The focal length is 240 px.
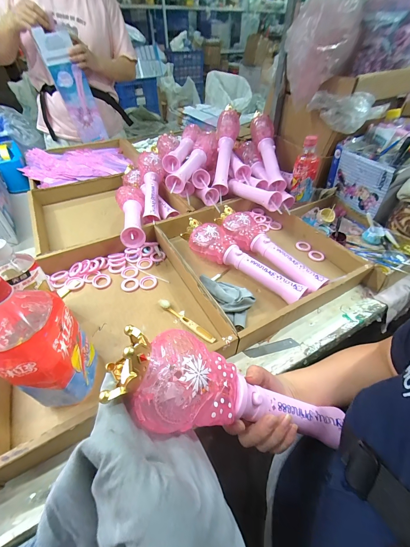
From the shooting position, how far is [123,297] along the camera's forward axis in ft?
1.64

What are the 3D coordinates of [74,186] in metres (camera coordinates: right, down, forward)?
(-0.418, -0.278, 0.761)

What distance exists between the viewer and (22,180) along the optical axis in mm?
781

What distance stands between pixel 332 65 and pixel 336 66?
21 mm

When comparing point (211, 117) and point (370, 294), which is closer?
point (370, 294)

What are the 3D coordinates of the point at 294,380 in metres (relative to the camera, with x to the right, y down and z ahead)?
(0.135, 0.161, 0.358)

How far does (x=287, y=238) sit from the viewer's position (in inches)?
25.77

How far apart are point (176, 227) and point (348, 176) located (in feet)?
1.57

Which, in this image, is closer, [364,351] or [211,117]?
[364,351]

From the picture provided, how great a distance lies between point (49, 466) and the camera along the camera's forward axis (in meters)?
0.31

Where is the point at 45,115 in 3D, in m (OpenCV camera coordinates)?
(-0.669, -0.665, 0.997)

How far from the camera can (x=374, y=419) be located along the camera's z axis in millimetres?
236

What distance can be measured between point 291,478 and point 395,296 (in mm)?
407

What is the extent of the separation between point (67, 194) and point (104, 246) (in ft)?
1.11

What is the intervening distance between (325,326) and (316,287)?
75mm

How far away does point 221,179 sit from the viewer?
66.5cm

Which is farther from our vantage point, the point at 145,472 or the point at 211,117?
the point at 211,117

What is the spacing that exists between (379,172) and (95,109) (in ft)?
3.27

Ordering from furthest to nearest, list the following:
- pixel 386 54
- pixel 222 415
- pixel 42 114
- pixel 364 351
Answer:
1. pixel 42 114
2. pixel 386 54
3. pixel 364 351
4. pixel 222 415

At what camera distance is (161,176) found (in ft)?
2.38

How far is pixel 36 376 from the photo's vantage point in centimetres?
27.5

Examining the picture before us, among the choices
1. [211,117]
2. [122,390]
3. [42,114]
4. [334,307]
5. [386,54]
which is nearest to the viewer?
[122,390]

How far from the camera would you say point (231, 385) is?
0.25m
